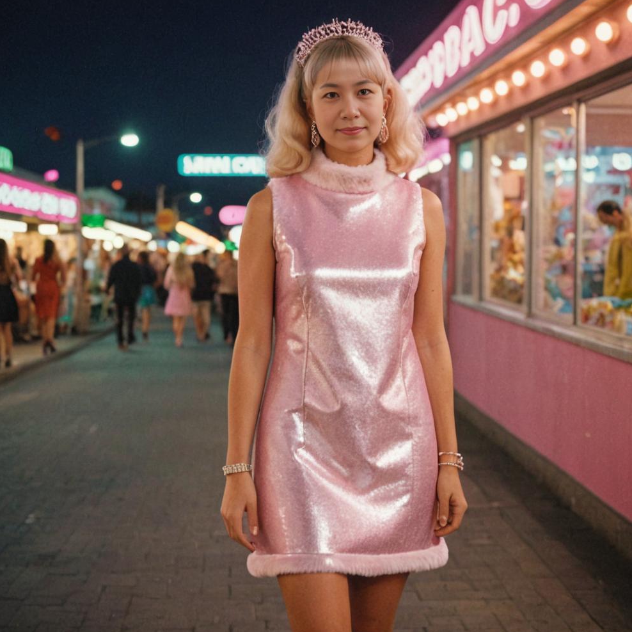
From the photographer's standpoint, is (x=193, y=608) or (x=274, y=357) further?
(x=193, y=608)

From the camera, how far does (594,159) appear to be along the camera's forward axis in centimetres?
700

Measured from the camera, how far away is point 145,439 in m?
8.49

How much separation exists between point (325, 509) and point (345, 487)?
75 millimetres

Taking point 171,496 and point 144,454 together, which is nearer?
point 171,496

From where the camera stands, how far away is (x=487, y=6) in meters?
7.38

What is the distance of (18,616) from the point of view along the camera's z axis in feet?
14.0

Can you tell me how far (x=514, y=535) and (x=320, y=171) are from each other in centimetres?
374

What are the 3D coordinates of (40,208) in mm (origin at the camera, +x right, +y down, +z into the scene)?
(-5888, -2291, 20146)

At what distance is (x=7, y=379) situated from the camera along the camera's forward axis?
42.7ft

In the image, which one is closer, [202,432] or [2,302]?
[202,432]

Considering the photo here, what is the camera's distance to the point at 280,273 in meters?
2.33

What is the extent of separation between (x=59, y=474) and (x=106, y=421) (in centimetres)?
241

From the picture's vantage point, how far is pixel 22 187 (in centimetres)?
1888

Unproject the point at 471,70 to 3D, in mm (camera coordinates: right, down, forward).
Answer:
(1298, -2059, 7881)

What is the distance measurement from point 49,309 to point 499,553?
12123mm

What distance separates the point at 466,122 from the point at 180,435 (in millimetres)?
4411

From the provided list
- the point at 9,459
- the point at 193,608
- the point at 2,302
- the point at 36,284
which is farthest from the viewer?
the point at 36,284

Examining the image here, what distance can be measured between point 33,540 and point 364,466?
12.2 feet

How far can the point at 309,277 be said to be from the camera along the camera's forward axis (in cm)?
228

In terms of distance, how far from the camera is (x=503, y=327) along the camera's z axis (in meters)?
8.43

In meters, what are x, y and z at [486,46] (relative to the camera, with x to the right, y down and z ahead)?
(1.35, -2.14, 7.47)

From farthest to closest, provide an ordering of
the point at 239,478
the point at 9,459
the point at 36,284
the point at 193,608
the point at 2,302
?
the point at 36,284
the point at 2,302
the point at 9,459
the point at 193,608
the point at 239,478
